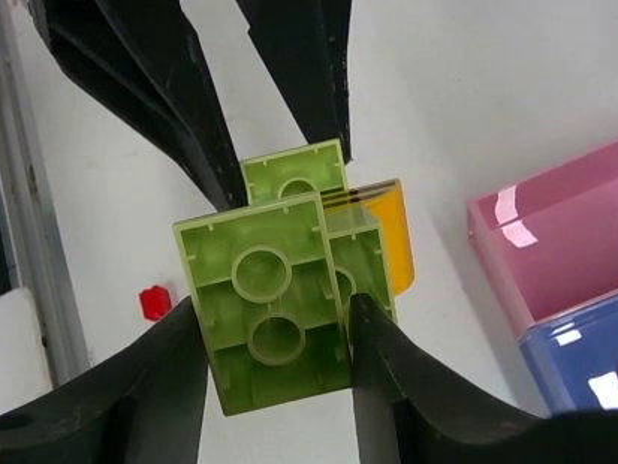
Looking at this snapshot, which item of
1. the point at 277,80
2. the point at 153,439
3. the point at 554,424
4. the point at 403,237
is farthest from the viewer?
the point at 277,80

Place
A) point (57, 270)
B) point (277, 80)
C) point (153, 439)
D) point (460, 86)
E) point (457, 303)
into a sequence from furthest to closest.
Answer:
point (57, 270), point (460, 86), point (457, 303), point (277, 80), point (153, 439)

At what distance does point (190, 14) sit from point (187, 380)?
0.441 m

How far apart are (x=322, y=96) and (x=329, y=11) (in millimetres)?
28

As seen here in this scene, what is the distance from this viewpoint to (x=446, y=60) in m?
0.422

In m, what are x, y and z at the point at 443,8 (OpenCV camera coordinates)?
(0.099, -0.165, 0.435)

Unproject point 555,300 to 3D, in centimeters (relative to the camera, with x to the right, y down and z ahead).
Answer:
(14.8, 4.1, 35.6)

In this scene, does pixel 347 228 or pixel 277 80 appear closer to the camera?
pixel 347 228

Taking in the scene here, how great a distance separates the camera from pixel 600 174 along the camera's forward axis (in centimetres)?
34.6

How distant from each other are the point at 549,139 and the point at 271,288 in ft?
1.031

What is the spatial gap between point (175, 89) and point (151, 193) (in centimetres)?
31.4

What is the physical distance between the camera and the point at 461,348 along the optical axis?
365mm

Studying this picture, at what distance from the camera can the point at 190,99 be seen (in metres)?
0.154

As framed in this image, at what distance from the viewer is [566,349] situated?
347 mm

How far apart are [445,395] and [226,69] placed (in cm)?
42.1

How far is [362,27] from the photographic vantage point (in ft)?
1.468

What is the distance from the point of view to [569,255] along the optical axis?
362 mm

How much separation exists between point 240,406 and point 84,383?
0.176ft

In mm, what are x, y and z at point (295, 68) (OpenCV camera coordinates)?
(-4, -53, 192)

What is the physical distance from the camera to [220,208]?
0.615ft

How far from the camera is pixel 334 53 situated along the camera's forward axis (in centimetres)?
17.6

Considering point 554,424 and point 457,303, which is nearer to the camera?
point 554,424
